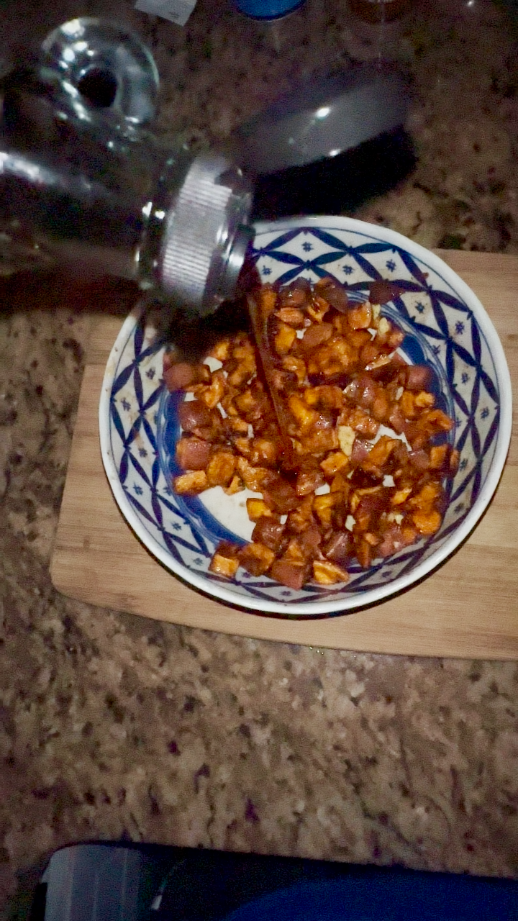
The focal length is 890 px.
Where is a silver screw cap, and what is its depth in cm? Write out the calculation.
Location: (206, 236)
Edges: (191, 313), (220, 155)
Size in the image = √((220 - 191)² + (313 - 155)²) = 161 px
Actual size ≈ 5.7 cm
Distance = focal length × actual size / size in the image = 890 × 5.7 / 161 = 31.5 cm
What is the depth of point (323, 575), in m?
0.417
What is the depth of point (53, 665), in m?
0.446
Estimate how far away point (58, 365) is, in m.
0.502
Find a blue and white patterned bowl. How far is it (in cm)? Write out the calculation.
Location: (224, 516)
Edges: (130, 524), (487, 316)
Size in the image = √((487 - 130)² + (524 - 316)²) = 413 px
Actual size ≈ 20.1 cm
Distance = focal length × actual size / size in the image = 890 × 20.1 / 413 = 43.3 cm
